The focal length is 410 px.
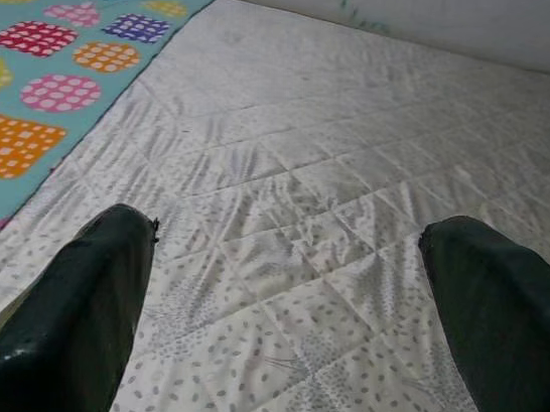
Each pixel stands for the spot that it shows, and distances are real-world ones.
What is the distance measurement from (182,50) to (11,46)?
330 millimetres

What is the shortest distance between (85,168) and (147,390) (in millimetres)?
333

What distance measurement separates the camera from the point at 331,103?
84.8cm

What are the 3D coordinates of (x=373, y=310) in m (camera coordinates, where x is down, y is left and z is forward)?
(0.122, -0.113, 0.483)

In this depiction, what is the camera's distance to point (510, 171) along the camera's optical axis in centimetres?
78.9

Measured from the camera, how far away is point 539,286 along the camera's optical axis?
0.07 m

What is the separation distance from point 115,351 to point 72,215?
0.48m

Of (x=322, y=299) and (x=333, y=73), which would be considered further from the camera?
(x=333, y=73)

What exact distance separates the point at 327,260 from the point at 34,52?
2.248 feet

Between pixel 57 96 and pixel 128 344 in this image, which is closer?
pixel 128 344

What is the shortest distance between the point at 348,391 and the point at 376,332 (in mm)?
81

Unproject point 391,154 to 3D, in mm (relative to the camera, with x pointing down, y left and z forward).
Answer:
(-91, -206, 747)

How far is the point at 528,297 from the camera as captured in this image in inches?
2.68

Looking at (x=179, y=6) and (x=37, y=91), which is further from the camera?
(x=179, y=6)

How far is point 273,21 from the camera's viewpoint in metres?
1.14

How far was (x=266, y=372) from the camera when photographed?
402 mm

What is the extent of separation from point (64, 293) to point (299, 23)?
4.038ft

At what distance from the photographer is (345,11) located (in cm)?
123.1

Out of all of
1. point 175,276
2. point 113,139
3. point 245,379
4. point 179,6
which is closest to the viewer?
point 245,379

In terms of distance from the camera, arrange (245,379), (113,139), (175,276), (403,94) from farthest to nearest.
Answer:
(403,94) > (113,139) > (175,276) > (245,379)

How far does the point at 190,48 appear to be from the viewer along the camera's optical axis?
0.92m

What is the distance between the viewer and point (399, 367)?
0.44 meters

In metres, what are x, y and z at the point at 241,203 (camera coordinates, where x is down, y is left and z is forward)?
(-0.002, 0.048, 0.572)
